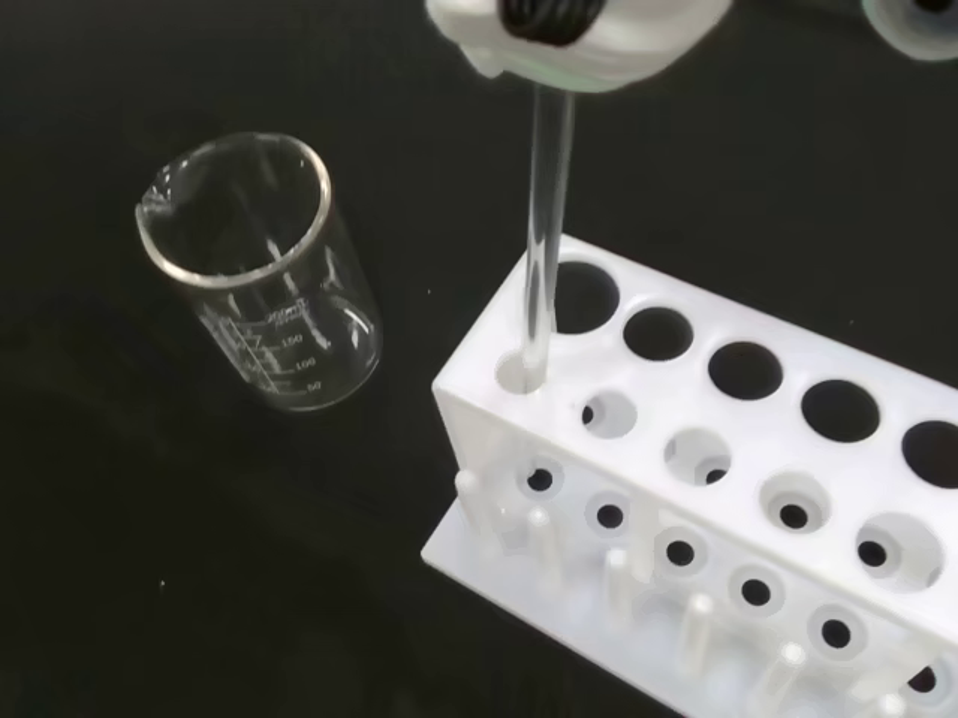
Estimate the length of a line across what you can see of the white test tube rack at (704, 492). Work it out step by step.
Actual size: about 13.5 cm
Edge pixels: (640, 688), (785, 321)
Apparent size = sqrt((785 - 640)^2 + (688 - 321)^2) = 395 px
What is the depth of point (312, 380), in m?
0.37
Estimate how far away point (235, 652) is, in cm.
34.1
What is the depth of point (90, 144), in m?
0.49
